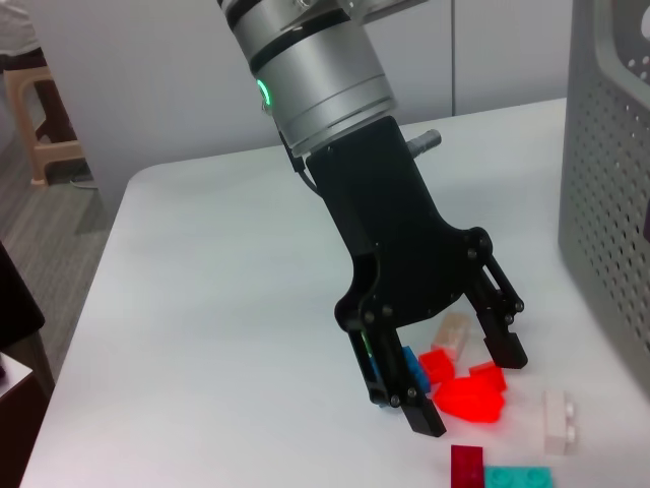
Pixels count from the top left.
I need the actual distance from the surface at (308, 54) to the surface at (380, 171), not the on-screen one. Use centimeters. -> 5.9 centimeters
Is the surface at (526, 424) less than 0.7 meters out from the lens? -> yes
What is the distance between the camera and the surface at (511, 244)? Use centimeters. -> 45.8 centimeters
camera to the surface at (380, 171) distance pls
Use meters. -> 0.274 meters
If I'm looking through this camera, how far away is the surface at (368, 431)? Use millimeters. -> 342 millimeters
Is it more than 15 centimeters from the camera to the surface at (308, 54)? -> yes
